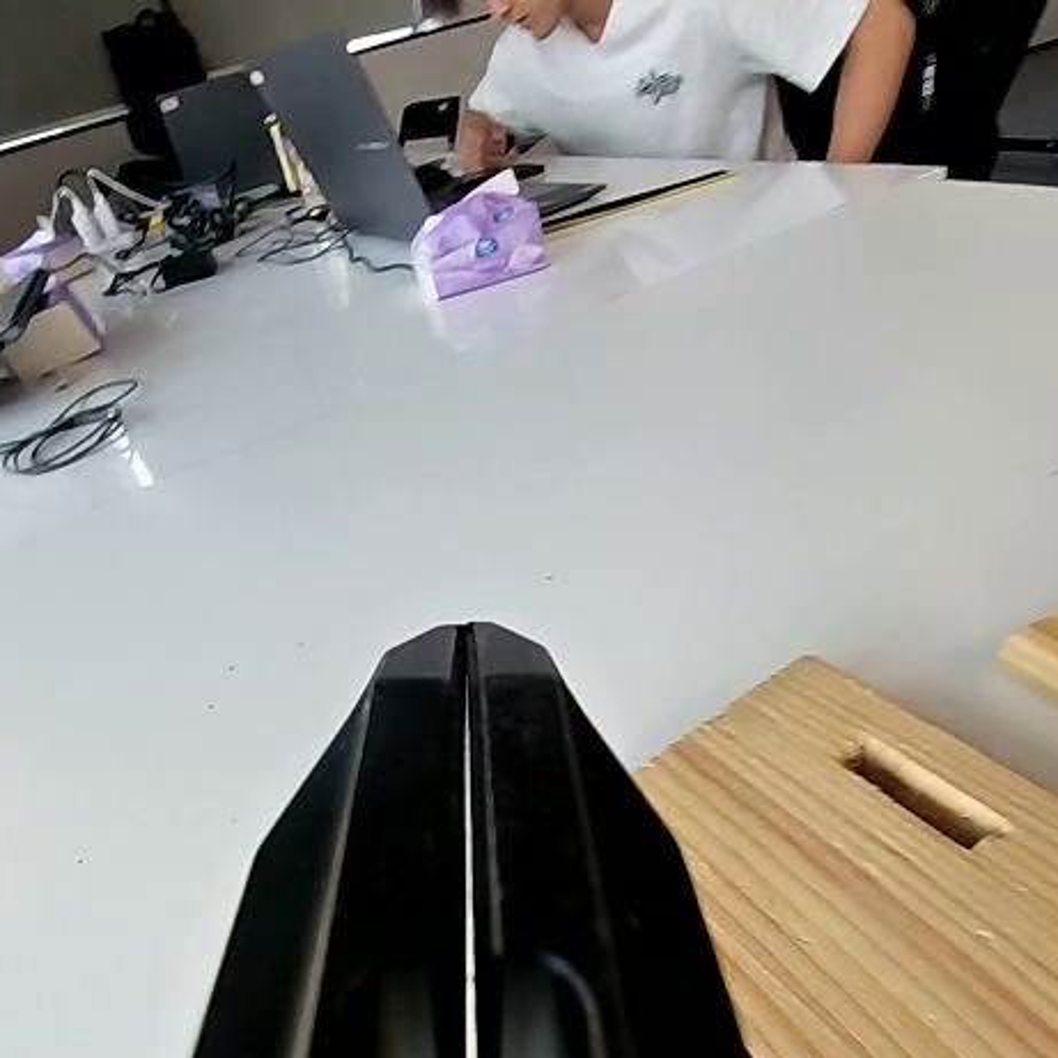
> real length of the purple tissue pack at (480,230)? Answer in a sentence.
In the real world, the longest dimension of the purple tissue pack at (480,230) is about 12.5 centimeters.
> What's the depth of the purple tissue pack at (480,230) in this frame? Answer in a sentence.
The distance between the camera and the purple tissue pack at (480,230) comes out to 65.0 centimeters.
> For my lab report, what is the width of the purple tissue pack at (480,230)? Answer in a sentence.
A grasp on the purple tissue pack at (480,230) requires a jaw opening of about 8.2 centimeters.
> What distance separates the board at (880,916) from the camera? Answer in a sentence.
The photo places the board at (880,916) at a depth of 15.9 centimeters.
